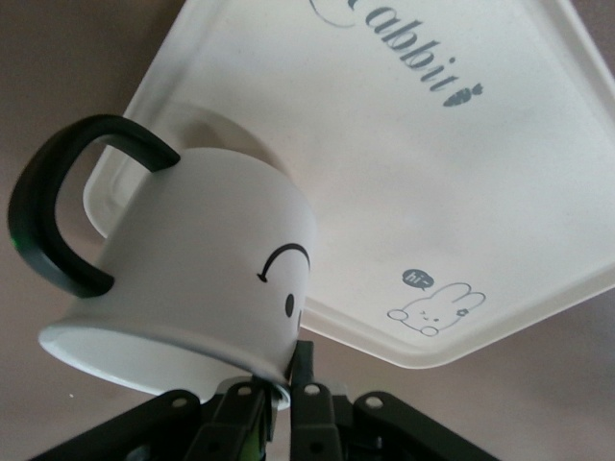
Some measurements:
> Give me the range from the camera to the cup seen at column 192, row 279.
10.9cm
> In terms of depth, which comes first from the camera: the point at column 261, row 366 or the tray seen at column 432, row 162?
the point at column 261, row 366
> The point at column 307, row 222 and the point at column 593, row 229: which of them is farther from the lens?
the point at column 593, row 229
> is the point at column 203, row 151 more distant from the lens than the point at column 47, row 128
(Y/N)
N
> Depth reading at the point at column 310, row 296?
26.7cm
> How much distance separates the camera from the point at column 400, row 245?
23.4cm
